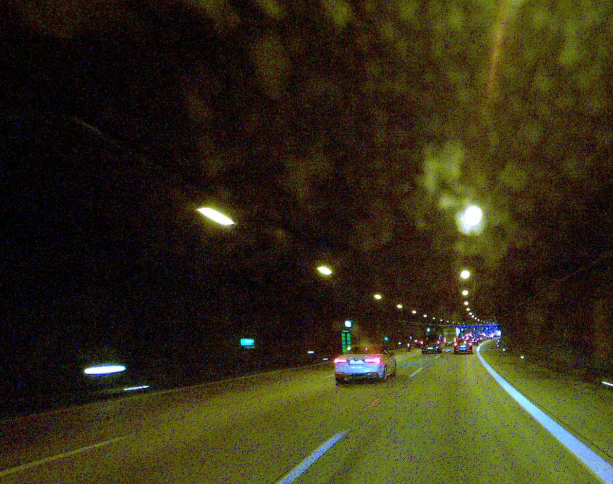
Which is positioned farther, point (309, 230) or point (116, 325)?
point (309, 230)

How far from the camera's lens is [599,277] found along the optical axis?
588 inches

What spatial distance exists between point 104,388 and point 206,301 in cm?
683

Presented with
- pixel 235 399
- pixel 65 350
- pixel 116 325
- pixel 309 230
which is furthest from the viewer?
pixel 309 230

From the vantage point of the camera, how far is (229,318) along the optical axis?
24.4 meters

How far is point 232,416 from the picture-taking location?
990 cm

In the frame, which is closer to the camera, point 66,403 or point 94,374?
point 66,403

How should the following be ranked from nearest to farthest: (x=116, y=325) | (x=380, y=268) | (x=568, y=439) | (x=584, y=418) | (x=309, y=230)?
(x=568, y=439) → (x=584, y=418) → (x=116, y=325) → (x=309, y=230) → (x=380, y=268)

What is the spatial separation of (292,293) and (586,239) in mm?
19063

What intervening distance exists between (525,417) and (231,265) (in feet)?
51.3

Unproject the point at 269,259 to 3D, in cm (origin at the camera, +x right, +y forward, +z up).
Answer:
(-160, 2446, -90)

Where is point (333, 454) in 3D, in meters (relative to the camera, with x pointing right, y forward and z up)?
(0.31, 6.11, -2.77)

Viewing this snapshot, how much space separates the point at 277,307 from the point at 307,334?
17.4 feet

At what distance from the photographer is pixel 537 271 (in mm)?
24651

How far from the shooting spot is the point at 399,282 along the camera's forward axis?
2833cm

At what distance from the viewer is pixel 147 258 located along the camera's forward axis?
63.1 ft

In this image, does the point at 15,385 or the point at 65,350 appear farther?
the point at 65,350

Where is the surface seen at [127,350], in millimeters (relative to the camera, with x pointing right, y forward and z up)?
(-5640, 17330, -3643)

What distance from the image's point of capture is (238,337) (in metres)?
24.7

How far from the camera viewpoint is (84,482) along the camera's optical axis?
5684 mm

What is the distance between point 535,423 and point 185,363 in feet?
51.8

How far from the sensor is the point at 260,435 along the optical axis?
303 inches

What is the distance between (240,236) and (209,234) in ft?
3.49
